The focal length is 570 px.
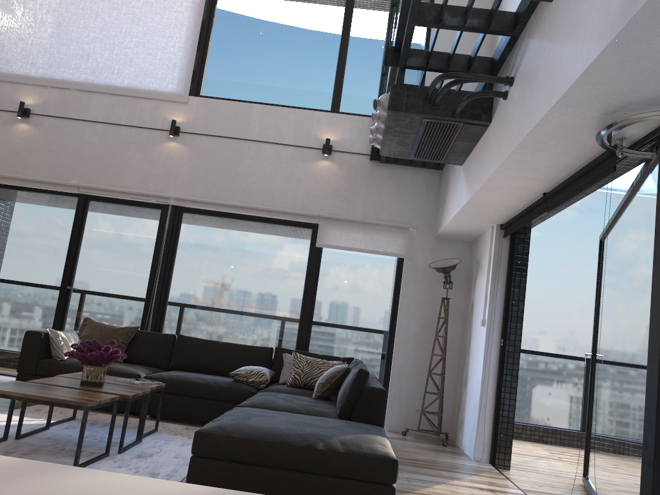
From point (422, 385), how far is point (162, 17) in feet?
16.4

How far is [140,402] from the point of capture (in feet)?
15.5

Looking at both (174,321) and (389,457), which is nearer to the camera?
(389,457)

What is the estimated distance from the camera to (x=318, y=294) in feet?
20.1

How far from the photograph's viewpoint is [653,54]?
2104mm

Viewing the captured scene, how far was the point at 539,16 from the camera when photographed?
305 cm

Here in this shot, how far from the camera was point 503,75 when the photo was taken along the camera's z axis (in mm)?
3771

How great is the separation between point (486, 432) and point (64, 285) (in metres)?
4.56

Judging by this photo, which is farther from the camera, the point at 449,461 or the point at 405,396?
the point at 405,396

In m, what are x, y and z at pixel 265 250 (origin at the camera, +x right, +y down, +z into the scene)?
(-0.70, -0.06, 6.21)

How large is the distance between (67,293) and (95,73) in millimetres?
2486

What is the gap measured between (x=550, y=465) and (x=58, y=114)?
629 cm

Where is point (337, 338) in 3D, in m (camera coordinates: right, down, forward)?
(0.08, 0.87, 6.06)

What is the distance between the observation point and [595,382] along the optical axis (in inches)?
179

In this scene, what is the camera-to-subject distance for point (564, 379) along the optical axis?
6935 millimetres

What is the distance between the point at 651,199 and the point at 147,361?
4414mm

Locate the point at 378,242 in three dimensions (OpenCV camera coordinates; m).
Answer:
(0.52, -0.15, 6.09)

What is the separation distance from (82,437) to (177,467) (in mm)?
586

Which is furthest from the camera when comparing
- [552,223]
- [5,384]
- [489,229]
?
[552,223]

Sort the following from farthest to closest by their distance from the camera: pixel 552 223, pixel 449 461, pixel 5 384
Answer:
pixel 552 223 > pixel 449 461 > pixel 5 384

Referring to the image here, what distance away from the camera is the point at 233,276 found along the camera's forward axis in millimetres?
6179

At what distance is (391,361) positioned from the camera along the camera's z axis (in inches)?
235

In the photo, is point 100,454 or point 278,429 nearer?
point 278,429
